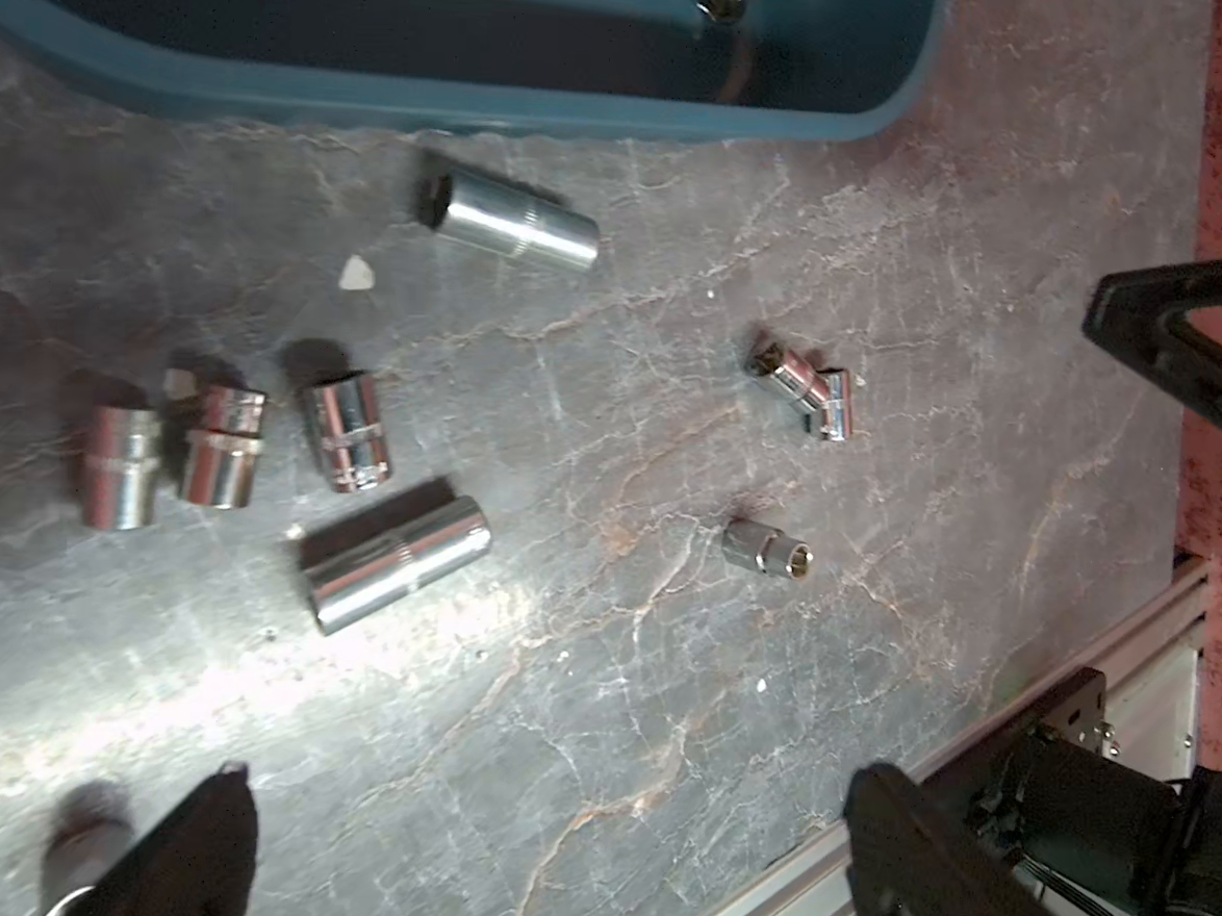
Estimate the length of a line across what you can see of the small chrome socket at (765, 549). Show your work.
Actual size: about 3.2 cm
Edge pixels: (722, 535), (810, 564)
Apparent size = sqrt((810 - 722)^2 + (564 - 535)^2) = 93 px
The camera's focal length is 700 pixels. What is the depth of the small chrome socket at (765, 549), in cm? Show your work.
Distance = focal length * actual size / apparent size = 700 * 3.2 / 93 = 24.1 cm
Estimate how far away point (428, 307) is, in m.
0.192
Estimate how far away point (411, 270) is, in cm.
18.9
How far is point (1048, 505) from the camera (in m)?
0.407
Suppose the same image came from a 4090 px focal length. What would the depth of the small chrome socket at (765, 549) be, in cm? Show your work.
Distance = focal length * actual size / apparent size = 4090 * 3.2 / 93 = 140.7 cm
